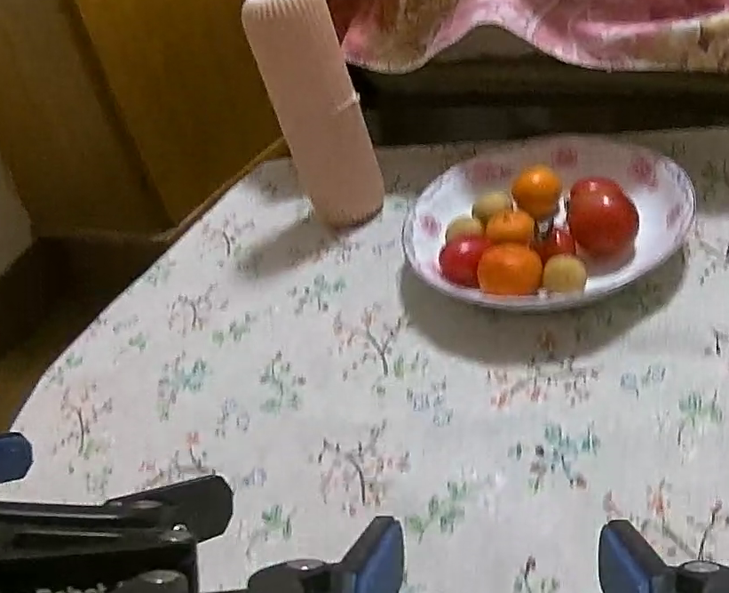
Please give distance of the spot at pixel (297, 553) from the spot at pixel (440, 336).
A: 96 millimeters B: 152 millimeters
B
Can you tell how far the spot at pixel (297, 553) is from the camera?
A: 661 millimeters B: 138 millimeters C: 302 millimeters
C
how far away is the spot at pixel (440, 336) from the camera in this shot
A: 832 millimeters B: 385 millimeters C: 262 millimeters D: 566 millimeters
B
